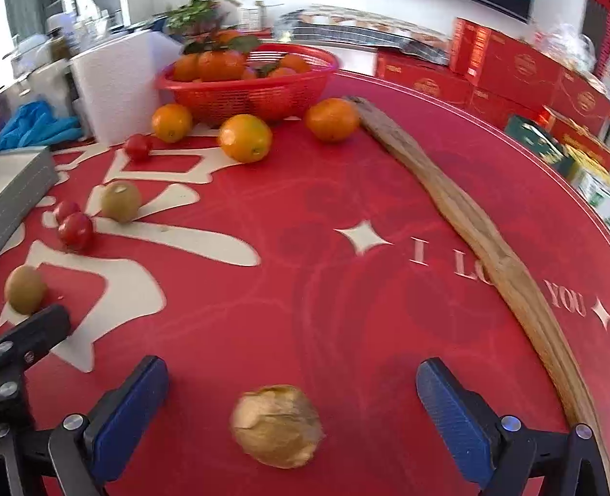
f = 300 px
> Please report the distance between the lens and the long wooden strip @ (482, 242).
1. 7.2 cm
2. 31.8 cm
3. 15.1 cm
3
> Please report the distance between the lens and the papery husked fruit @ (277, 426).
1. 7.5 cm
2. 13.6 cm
1
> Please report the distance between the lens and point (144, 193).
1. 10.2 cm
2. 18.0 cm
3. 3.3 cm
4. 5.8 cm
2
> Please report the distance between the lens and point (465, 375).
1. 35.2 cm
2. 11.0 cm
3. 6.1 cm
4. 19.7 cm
2
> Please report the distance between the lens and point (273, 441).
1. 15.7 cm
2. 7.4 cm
2
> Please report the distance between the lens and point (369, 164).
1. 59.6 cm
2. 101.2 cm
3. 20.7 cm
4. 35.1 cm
3
